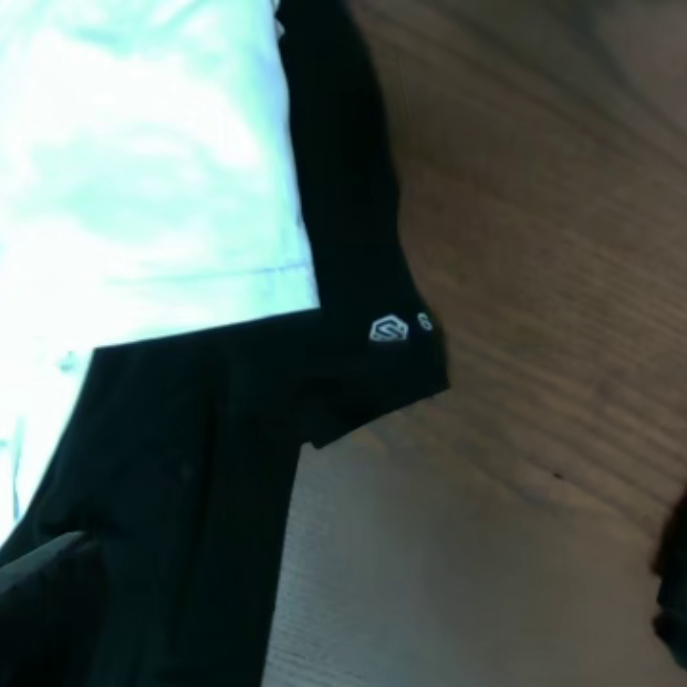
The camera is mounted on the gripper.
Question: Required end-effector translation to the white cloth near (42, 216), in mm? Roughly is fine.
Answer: Left: 155 millimeters, up: 5 millimeters, forward: 192 millimeters

